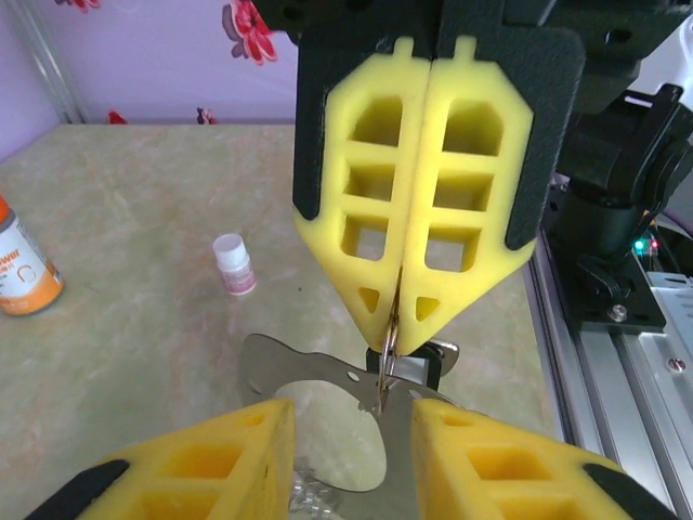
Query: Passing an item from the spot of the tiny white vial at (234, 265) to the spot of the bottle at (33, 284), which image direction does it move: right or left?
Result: Left.
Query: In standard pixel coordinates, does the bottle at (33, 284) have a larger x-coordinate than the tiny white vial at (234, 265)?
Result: No.
